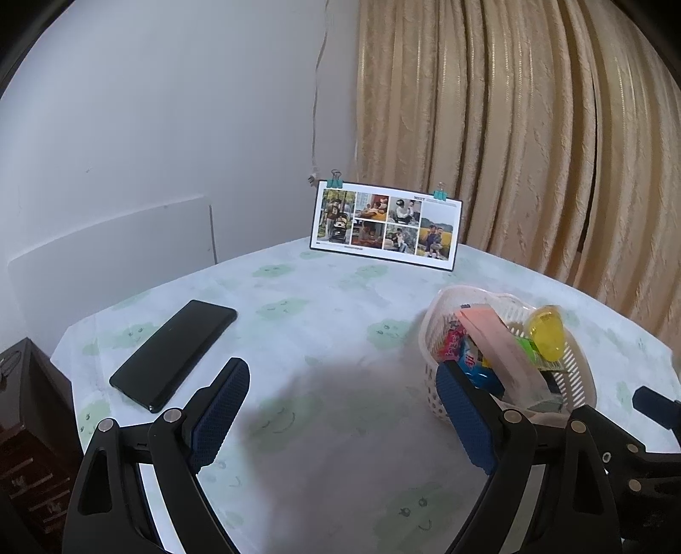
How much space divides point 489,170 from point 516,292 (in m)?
0.567

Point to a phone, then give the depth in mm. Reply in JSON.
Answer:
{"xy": [174, 353], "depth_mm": 216}

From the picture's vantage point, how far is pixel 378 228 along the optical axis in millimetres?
489

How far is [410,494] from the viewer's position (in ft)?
0.436

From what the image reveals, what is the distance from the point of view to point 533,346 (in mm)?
182

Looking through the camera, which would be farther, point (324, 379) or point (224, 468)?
point (324, 379)

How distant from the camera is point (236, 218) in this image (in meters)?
0.855

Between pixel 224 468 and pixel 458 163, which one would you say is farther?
pixel 458 163

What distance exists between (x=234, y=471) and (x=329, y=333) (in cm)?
17.9

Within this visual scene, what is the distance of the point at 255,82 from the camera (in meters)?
0.668

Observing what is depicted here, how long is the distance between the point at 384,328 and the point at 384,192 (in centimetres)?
28.9

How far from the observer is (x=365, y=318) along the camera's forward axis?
1.049 feet

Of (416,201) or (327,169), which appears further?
(327,169)

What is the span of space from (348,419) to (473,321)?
0.427ft

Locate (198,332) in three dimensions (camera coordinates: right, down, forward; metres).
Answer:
(-0.153, 0.046, 0.249)

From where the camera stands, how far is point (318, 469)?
150 mm

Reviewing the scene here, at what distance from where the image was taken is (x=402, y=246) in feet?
1.599

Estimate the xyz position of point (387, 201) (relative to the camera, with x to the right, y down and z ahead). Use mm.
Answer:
(89, -167, 477)
